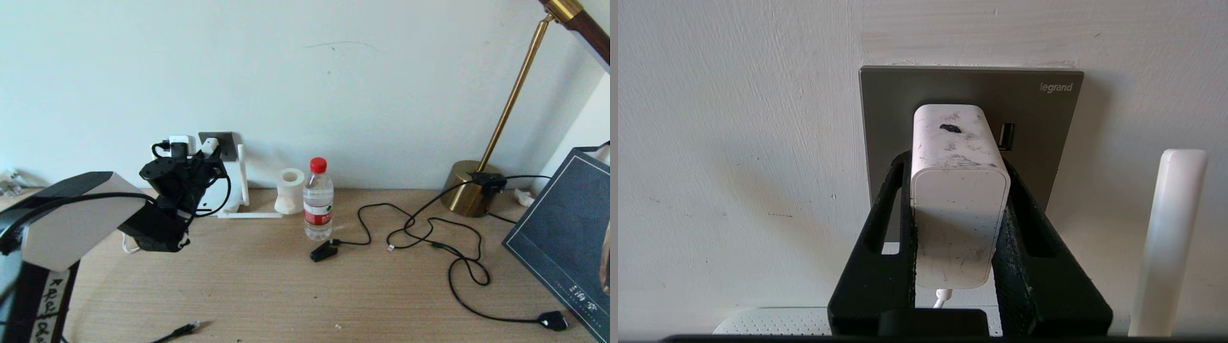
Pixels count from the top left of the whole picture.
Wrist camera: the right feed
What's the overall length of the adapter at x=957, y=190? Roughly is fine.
3 in
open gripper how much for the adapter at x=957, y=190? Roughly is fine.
1 in
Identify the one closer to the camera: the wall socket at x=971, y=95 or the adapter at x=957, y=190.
The adapter
